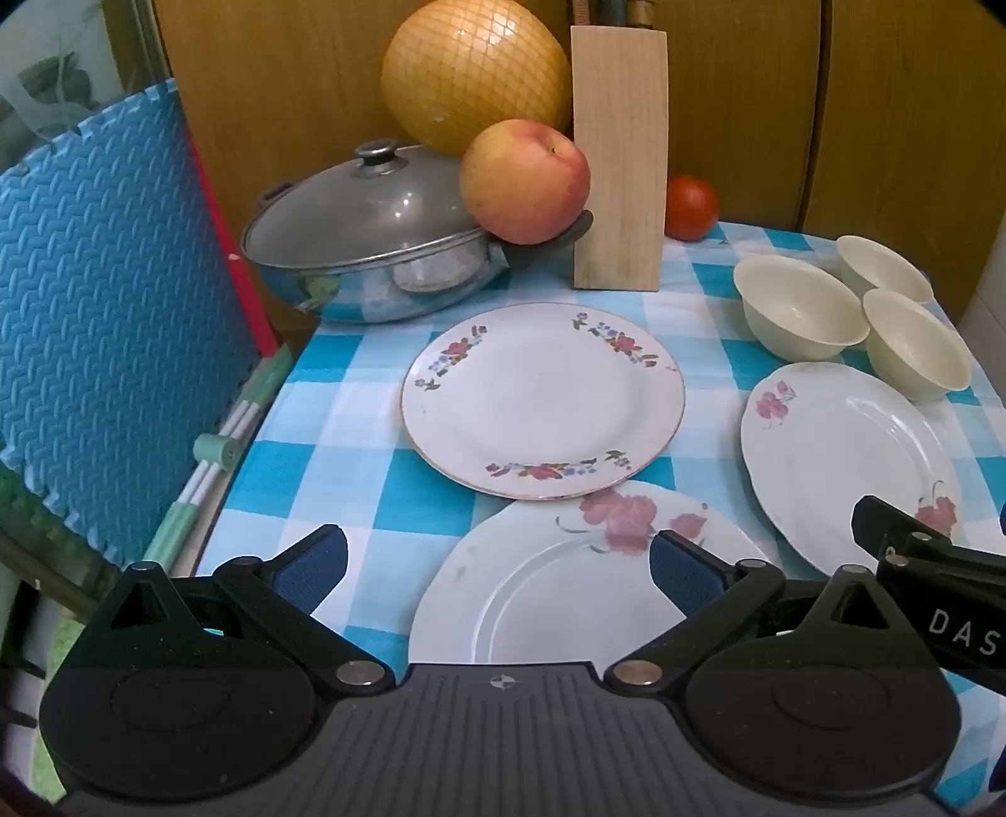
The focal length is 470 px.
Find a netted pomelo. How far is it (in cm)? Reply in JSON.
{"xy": [475, 76], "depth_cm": 26.2}
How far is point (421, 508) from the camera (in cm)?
25.2
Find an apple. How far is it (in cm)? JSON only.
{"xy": [525, 183], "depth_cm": 23.7}
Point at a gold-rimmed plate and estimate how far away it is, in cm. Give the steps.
Position in the image: (542, 400)
Opposite edges: (400, 401), (685, 401)
Apparent span = 685 - 400 = 285 px
Actual span: about 17.2 cm
Depth = focal length * actual span / apparent span = 470 * 17.2 / 285 = 28.4 cm
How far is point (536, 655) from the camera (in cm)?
18.8
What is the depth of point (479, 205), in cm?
25.6
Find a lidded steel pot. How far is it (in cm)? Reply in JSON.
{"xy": [371, 239], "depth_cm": 29.8}
